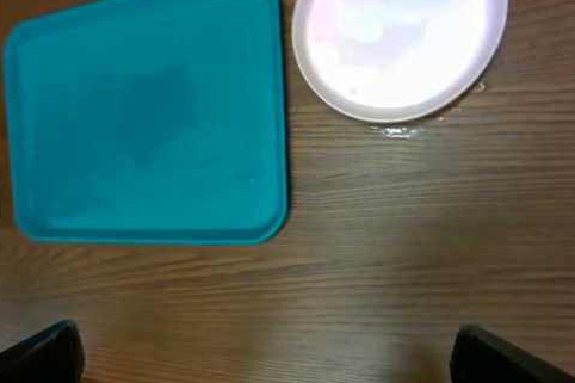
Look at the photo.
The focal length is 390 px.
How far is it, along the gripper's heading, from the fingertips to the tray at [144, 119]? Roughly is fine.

Approximately 40 cm.

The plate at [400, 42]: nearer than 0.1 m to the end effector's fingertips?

no

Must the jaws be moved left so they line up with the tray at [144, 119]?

yes

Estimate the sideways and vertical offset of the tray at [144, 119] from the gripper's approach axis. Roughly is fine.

15 cm to the left, then 4 cm down.

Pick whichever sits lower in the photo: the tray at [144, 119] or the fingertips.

The fingertips.

